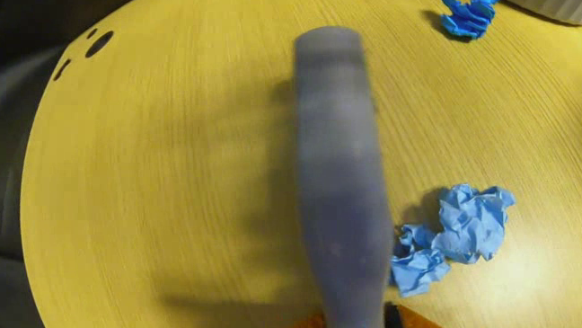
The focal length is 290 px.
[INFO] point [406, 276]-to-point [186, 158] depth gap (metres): 0.06
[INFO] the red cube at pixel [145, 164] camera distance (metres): not found
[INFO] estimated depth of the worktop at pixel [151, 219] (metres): 0.17
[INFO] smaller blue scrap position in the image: [470, 15]
